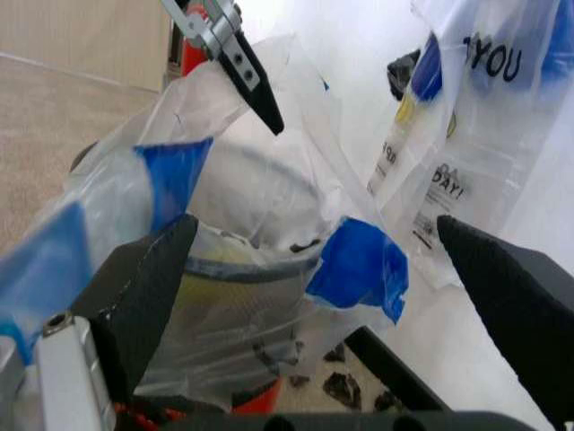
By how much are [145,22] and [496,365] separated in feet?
7.331

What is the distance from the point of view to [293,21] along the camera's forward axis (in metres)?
0.689

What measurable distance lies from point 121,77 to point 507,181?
7.142 ft

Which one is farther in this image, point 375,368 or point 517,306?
point 375,368

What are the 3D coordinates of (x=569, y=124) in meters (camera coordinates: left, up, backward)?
(-0.348, 0.085, -0.349)

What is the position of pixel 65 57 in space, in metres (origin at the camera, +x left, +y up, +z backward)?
(1.310, 0.726, -1.744)

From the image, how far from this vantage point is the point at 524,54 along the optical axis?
0.373 meters

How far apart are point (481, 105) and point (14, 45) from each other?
2.234 m

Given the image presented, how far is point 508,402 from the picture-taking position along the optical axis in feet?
1.311

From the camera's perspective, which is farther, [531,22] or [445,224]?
[531,22]

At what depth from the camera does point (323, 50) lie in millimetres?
625

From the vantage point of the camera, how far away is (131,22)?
1.868 meters

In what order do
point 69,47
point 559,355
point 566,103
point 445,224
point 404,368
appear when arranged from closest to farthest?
point 559,355 → point 445,224 → point 566,103 → point 404,368 → point 69,47

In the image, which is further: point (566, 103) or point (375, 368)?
point (375, 368)

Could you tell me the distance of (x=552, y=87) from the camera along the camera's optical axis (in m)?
0.357

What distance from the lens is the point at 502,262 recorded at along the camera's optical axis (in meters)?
0.086

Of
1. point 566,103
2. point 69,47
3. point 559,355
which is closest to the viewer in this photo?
point 559,355

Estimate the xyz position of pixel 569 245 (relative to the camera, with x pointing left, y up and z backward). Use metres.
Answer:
(-0.352, -0.025, -0.352)

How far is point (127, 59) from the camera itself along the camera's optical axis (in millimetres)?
1925

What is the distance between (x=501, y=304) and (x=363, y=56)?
0.537 m

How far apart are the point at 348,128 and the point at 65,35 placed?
1933 mm

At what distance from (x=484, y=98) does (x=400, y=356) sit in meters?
0.339

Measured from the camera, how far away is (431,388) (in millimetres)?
477
